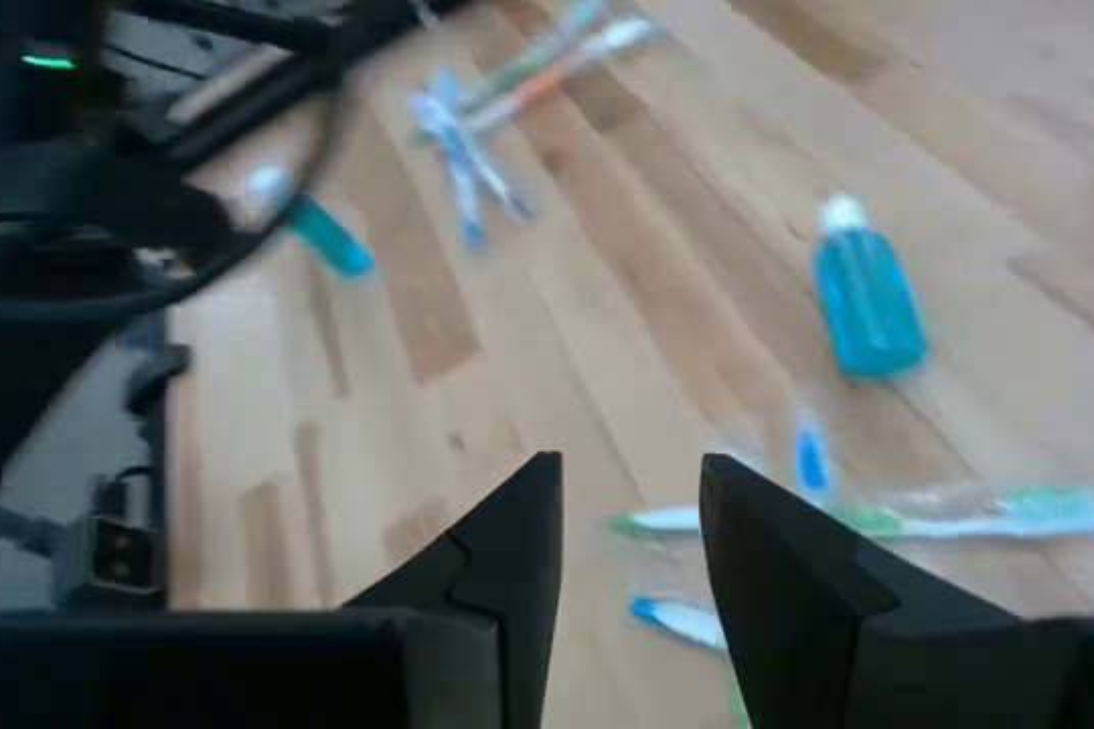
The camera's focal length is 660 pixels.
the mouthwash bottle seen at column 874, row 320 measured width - 37 mm
